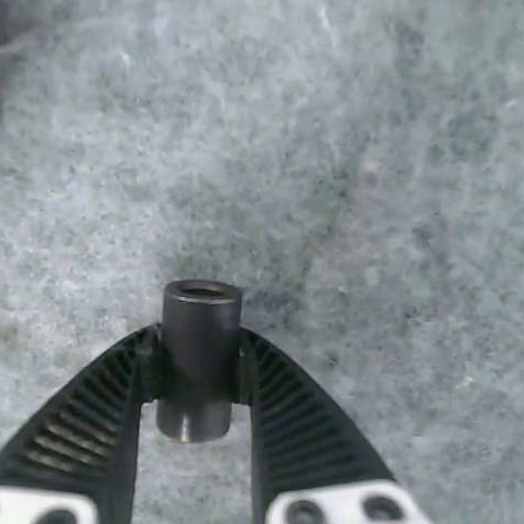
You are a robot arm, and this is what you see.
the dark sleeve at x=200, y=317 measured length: 0.038 m.
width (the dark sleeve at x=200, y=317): 0.016 m.
